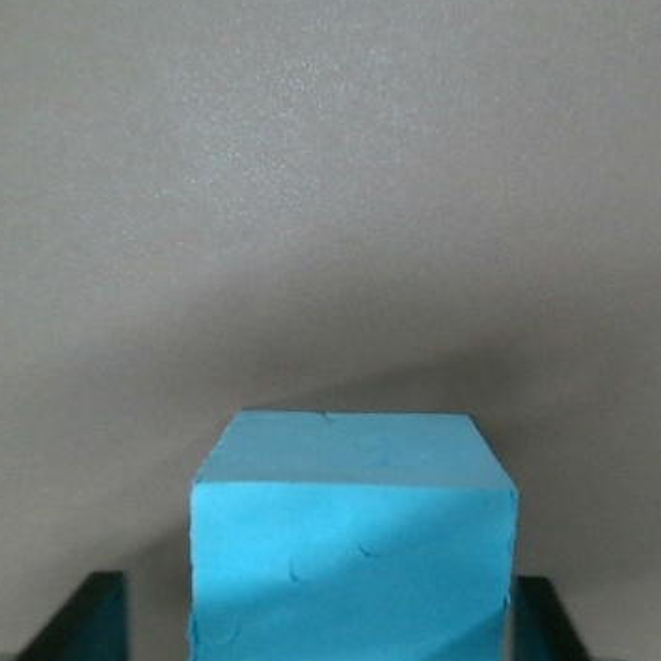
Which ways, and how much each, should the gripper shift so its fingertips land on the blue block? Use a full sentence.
Getting the fingertips onto the blue block requires moving 8 millimetres to the right, 27 millimetres up and 31 millimetres back.
